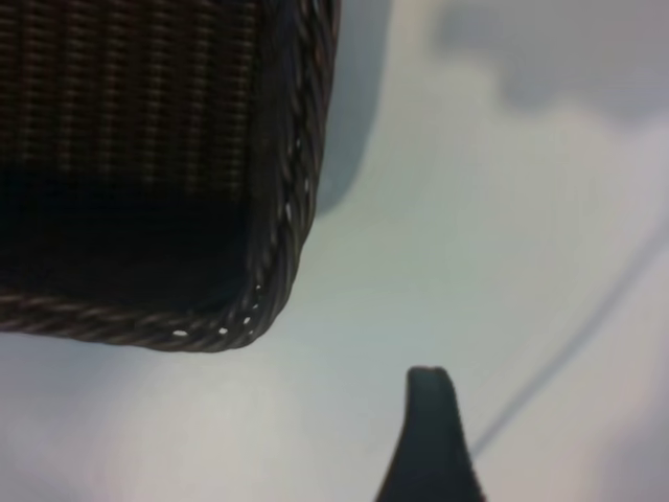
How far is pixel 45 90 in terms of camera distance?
0.881 feet

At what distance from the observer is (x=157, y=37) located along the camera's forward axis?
266mm

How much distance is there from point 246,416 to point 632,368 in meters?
0.220

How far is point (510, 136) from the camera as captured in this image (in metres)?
0.297

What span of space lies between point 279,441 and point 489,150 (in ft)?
0.666

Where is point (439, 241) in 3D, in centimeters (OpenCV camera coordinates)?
(5.7, 0.1, 30.2)

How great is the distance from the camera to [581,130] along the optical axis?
29.6cm

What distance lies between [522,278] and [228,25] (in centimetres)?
20.6

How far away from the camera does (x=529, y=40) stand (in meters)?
0.293

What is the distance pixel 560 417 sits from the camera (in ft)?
1.000

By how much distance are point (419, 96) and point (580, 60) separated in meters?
0.089

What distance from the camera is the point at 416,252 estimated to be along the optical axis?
11.91 inches

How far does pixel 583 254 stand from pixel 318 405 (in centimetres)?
17.2

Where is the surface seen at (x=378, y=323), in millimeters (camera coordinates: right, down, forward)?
(23, 48, 306)

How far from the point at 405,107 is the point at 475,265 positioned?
96 mm

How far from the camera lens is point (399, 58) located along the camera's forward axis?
29.4 cm

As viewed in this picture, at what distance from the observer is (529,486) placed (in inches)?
12.00

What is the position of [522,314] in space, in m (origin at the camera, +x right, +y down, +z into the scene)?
(0.104, 0.042, 0.303)
